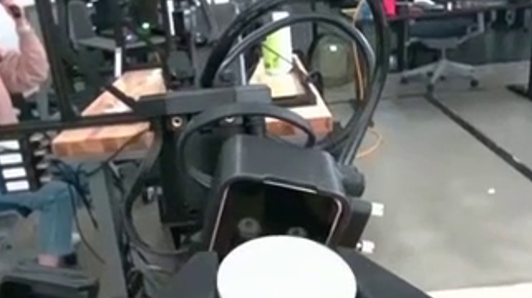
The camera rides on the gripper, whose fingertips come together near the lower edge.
[request] What's the distance between the gripper's fingertips and the white-capped blue tube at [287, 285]?
[reply] 0.021 m.
